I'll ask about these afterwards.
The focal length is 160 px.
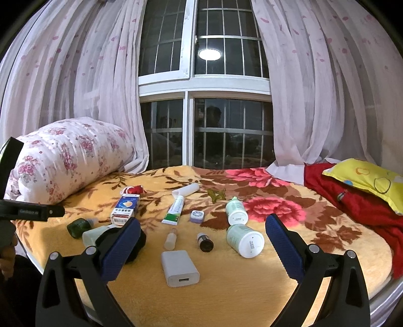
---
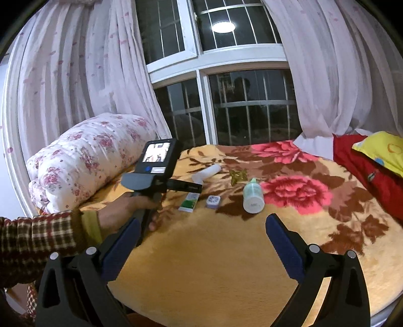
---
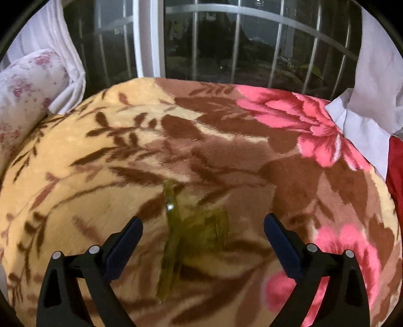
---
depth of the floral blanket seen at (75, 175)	5.9 inches.
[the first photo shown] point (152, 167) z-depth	36.4 inches.
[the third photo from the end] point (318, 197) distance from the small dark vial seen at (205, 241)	18.5 inches.
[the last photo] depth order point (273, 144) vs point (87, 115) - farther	Point (87, 115).
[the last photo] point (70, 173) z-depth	6.0 inches.
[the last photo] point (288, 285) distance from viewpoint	3.5 inches.
